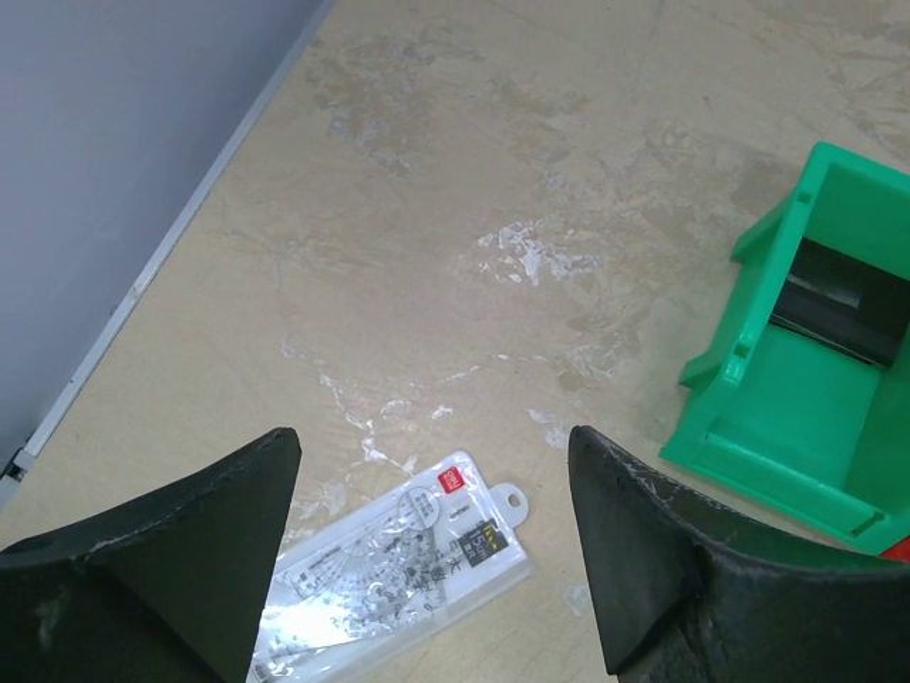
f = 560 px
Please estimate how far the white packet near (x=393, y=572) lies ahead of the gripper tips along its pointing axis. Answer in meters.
0.037 meters.

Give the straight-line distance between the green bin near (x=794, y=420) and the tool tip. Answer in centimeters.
27.9 centimeters.

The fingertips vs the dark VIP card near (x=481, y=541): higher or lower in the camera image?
Higher.

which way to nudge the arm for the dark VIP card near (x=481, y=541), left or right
Right.

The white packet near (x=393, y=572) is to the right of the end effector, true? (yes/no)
No.

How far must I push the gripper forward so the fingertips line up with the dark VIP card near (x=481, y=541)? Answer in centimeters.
5.1 centimeters.

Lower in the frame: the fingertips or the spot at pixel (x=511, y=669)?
The spot at pixel (x=511, y=669).

